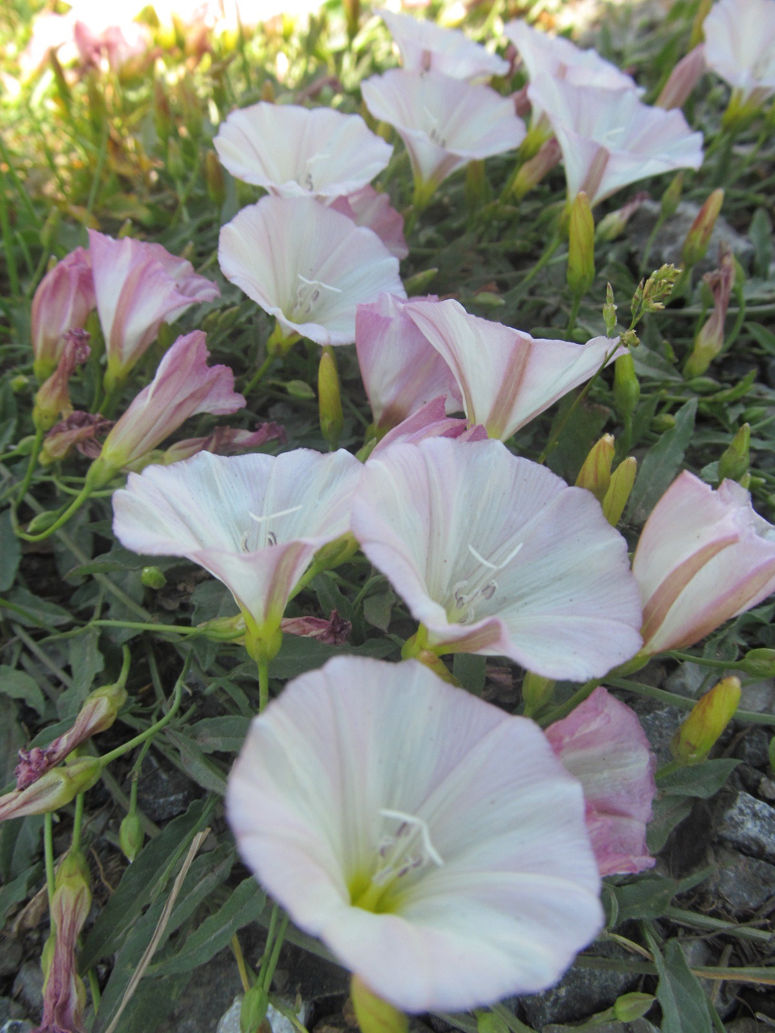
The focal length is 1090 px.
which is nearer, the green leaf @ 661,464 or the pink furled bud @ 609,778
The pink furled bud
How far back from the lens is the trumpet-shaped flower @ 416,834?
Approximately 7 centimeters
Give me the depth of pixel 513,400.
Approximately 9 centimeters
